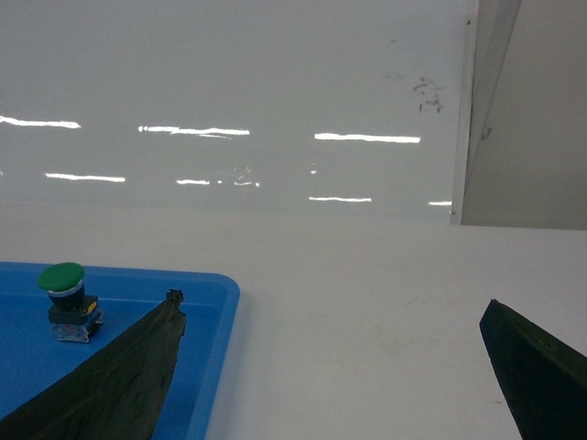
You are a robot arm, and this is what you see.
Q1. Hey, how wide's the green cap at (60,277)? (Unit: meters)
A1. 0.039

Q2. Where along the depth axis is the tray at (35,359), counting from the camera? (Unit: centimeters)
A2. 34.8

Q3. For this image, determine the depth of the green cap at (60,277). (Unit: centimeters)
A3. 33.8

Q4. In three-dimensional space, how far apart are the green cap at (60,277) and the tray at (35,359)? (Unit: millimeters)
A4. 85

